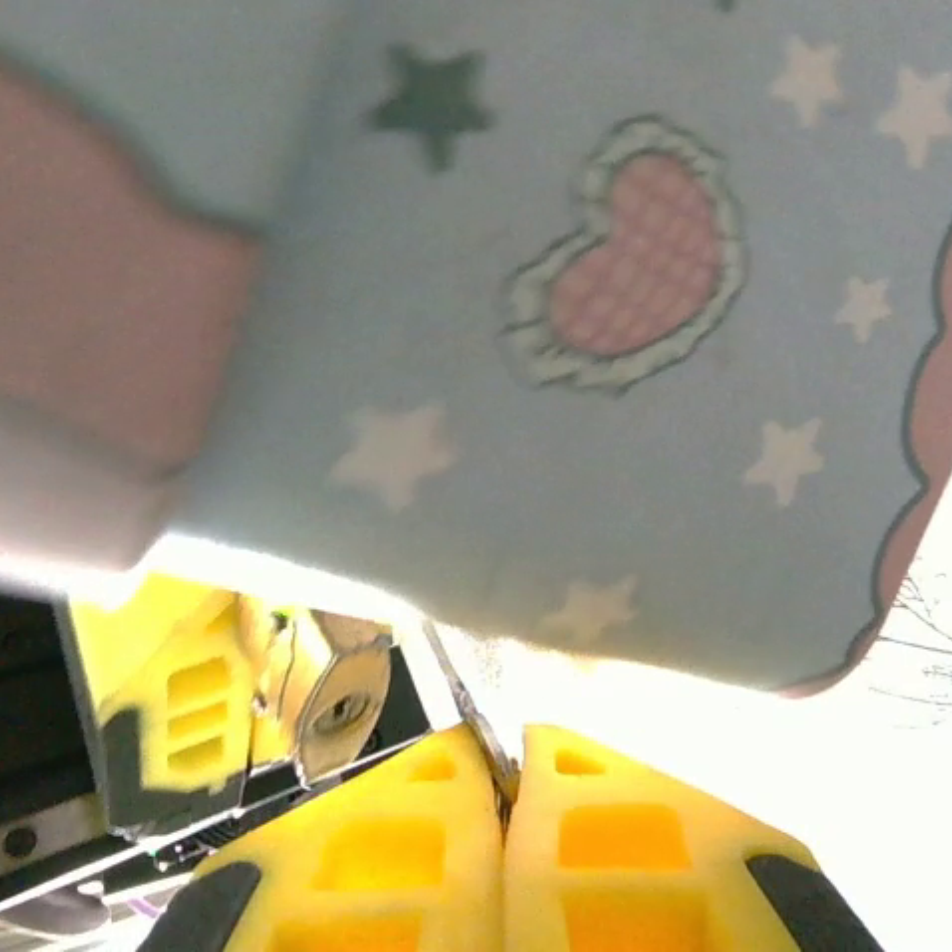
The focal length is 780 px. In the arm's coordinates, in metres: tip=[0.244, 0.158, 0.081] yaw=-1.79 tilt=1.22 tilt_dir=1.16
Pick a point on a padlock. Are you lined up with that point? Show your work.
Padlock: pixel (333, 710)
Where the gripper would land if lowered straight down: (942, 656)
Offset right in the image ≈ -0.021 m
Offset up in the image ≈ -0.001 m
Image right, in the arm's axes = (cos(yaw), sin(yaw)) = (cos(-1.79), sin(-1.79)) = (-0.217, -0.976)
Image up, in the arm's axes = (-sin(yaw), cos(yaw)) = (0.976, -0.217)
Move = offset right * image right + offset up * image up = -0.021 * (-0.217, -0.976) + (-0.001) * (0.976, -0.217) = (0.004, 0.021) m
Goal = tip + move = (0.244, 0.158) + (0.004, 0.021) = (0.248, 0.179) m
Length of the move = sqrt(0.004^2 + 0.021^2) = 0.021 m
Lined up (within 0.02 m)? 0.021 >= 0.02, so no
